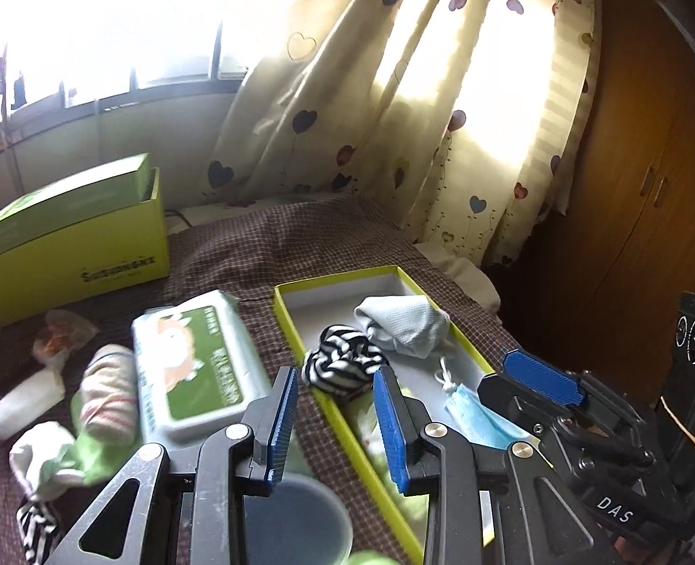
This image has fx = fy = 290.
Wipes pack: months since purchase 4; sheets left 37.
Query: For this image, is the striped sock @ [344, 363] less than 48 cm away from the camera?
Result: Yep
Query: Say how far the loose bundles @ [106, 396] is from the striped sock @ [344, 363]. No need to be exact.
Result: The distance of the loose bundles @ [106, 396] from the striped sock @ [344, 363] is about 18 cm.
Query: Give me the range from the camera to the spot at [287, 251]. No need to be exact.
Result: The camera sees the spot at [287, 251] at a depth of 35 cm.
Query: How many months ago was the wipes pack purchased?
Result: The wipes pack was purchased 4 months ago.
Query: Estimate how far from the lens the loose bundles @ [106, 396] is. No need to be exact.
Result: The loose bundles @ [106, 396] has a depth from the camera of 14 cm.
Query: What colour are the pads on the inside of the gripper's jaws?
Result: The pads are blue.
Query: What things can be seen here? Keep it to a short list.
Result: Gripper jaws, boxes, rolled cloth items, wipes pack, curtain, wooden cupboard
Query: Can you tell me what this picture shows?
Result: A black gripper reaches over a bed covered with a checked cloth, where boxes, small bundled fabric items and a pack of wipes are laid out near a curtained window.
